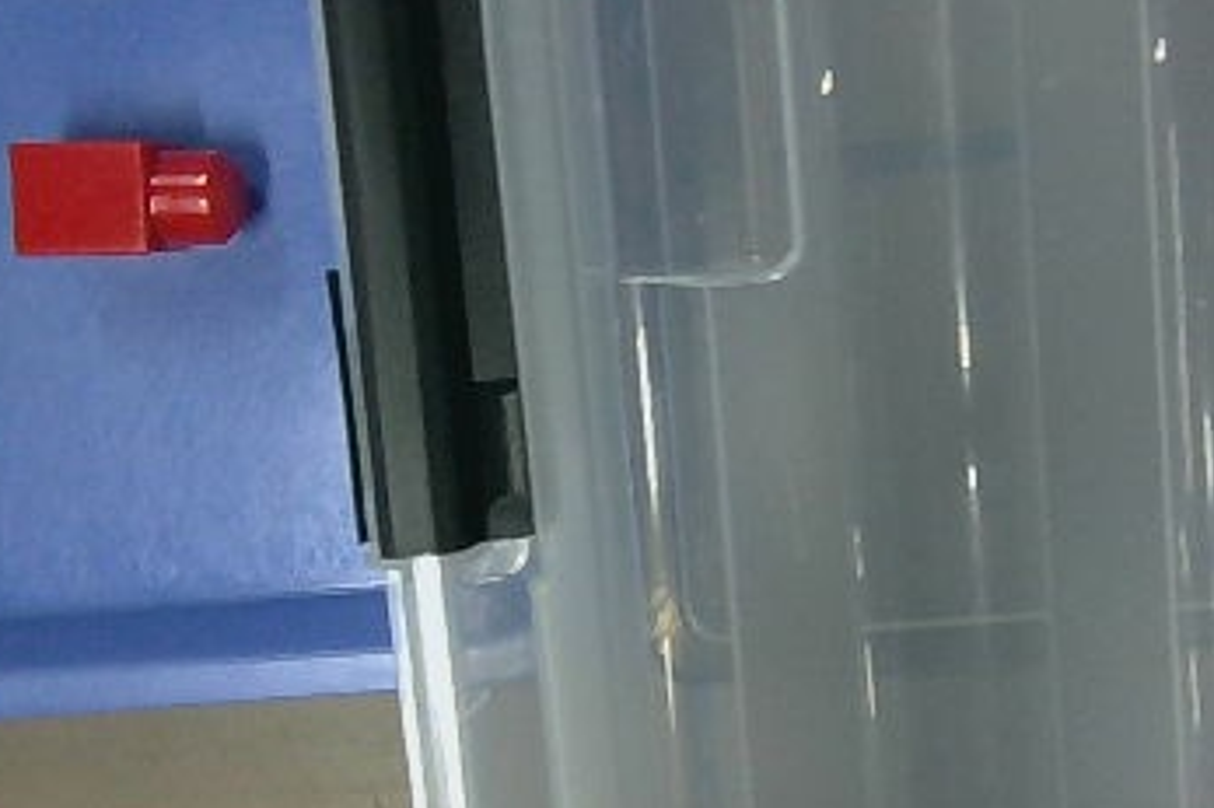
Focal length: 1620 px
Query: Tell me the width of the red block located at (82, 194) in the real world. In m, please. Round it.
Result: ~0.03 m
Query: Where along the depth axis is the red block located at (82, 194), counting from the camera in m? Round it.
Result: ~0.44 m
